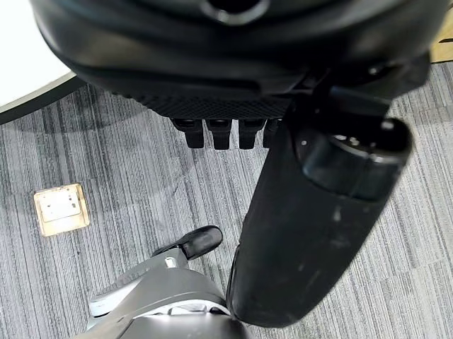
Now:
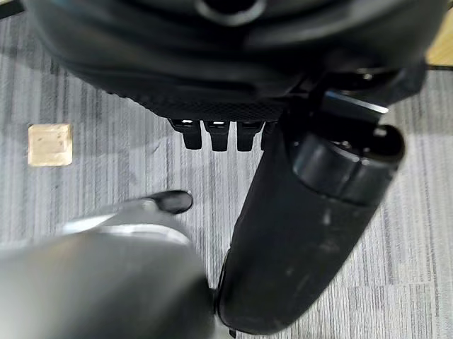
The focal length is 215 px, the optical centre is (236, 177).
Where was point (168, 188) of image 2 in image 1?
[195, 227]
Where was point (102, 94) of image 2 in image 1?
[107, 145]
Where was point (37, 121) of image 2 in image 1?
[41, 186]
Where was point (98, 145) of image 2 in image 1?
[114, 199]
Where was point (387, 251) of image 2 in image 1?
[404, 239]
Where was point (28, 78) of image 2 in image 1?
[20, 141]
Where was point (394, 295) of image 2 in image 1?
[418, 277]
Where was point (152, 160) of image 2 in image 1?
[174, 202]
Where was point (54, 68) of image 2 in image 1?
[48, 127]
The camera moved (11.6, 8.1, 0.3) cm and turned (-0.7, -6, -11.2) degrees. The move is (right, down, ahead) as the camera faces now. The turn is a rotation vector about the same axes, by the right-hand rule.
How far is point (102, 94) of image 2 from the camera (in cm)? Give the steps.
Match in image 1: (107, 145)
Lens distortion: small
Corrected for the turn = (107, 145) rotated by (0.7, 6, 11.2) degrees = (144, 123)
Shift in x = 144 − 102 = 42 px
Pixels from centre = 144 − 236 = -92 px
Depth = (focal length × move right − pixels from centre × move ahead) / shift = (215 × 11.6 − (-92) × 0.3) / 42 = (2494 − (-27.6)) / 42 = 2521.6 / 42 = 60.0 cm
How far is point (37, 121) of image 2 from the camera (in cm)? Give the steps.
Match in image 1: (41, 186)
Lens distortion: small
Corrected for the turn = (41, 186) rotated by (0.7, 6, 11.2) degrees = (80, 150)
Shift in x = 80 − 37 = 43 px
Pixels from centre = 80 − 236 = -156 px
Depth = (focal length × move right − pixels from centre × move ahead) / shift = (215 × 11.6 − (-156) × 0.3) / 43 = (2494 − (-46.8)) / 43 = 2540.8 / 43 = 59.1 cm
